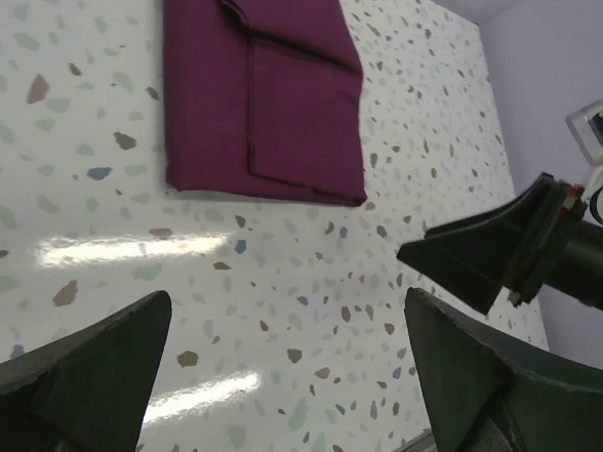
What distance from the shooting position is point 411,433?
501 millimetres

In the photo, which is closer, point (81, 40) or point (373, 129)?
point (81, 40)

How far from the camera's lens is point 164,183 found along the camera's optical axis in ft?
1.220

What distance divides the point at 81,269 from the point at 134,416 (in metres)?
0.240

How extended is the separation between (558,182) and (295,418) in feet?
1.061

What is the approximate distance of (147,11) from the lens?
39.2cm

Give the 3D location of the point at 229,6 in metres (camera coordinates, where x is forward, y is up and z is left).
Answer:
(0.416, 0.229, 0.075)

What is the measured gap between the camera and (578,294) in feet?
0.927

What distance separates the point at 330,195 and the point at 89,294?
0.885 feet

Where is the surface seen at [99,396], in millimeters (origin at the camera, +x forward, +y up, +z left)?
(96, -41, 48)

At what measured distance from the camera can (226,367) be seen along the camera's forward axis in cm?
37.4

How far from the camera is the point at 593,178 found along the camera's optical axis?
0.888ft

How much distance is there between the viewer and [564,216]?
265 mm

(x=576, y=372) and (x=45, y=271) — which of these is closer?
(x=576, y=372)

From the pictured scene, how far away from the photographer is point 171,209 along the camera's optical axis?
37.2cm

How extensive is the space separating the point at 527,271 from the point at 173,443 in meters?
0.314

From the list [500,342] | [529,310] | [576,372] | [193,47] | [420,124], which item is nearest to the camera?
[576,372]

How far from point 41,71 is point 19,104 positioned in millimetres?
34

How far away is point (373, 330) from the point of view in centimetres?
49.5

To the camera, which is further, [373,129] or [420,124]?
[420,124]

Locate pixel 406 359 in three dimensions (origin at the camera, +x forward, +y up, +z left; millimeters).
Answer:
(522, -176, -139)

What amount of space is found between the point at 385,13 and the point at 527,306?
23.36 inches

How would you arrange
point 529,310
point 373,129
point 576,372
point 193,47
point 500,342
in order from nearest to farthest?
1. point 576,372
2. point 500,342
3. point 193,47
4. point 373,129
5. point 529,310
